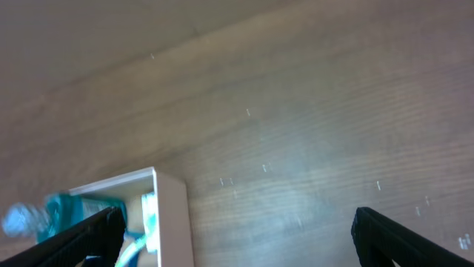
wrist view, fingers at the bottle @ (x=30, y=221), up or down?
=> down
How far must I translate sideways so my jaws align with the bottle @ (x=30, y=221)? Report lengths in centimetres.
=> left 24.0 cm
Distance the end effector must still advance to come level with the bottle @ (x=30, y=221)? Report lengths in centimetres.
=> 13.7 cm
